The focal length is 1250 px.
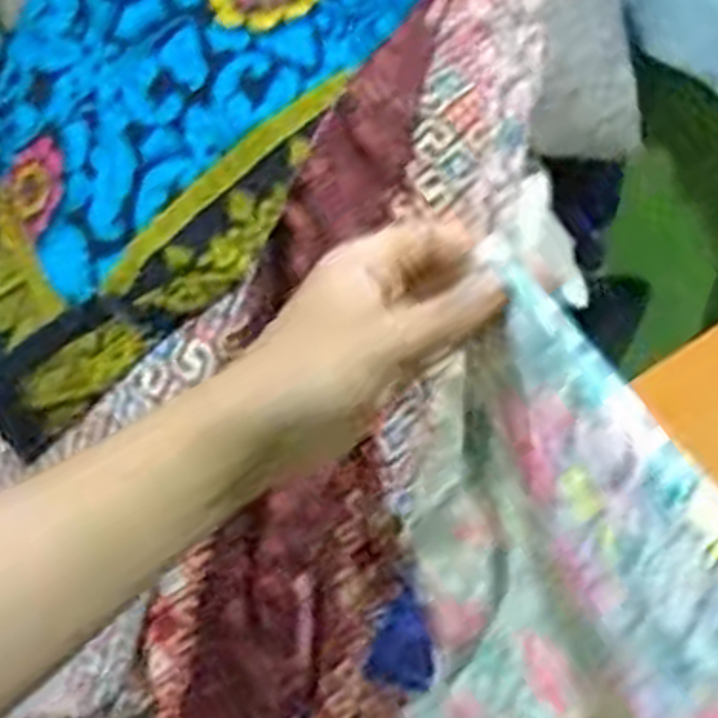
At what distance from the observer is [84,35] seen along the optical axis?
3.309 ft

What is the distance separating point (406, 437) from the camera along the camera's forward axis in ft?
3.419

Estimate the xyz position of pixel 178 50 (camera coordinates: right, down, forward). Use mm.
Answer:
(-143, -244, 969)

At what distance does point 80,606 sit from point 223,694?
0.734 metres

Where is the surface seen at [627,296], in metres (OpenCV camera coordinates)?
(0.246, -0.059, 1.149)

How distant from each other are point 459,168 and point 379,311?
0.539 metres

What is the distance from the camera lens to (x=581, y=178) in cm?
131.1

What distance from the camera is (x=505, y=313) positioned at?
17.85 inches

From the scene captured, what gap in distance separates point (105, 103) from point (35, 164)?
0.085 meters

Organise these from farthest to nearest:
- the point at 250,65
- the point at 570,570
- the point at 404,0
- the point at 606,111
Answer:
1. the point at 606,111
2. the point at 404,0
3. the point at 250,65
4. the point at 570,570

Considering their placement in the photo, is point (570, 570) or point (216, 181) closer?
point (570, 570)

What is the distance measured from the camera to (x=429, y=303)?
45.8cm

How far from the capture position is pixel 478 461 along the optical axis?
0.550m

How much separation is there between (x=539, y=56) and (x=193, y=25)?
11.90 inches

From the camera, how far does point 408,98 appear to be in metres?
0.972

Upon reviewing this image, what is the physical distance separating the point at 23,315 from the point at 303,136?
0.286 m

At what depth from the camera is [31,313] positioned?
3.392 ft

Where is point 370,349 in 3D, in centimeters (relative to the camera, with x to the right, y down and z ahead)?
(0.4, -0.4, 45.6)

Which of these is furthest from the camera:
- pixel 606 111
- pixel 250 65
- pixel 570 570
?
pixel 606 111

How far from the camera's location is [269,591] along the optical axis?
3.536 ft

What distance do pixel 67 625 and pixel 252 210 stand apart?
0.562m

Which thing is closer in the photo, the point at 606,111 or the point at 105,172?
the point at 105,172
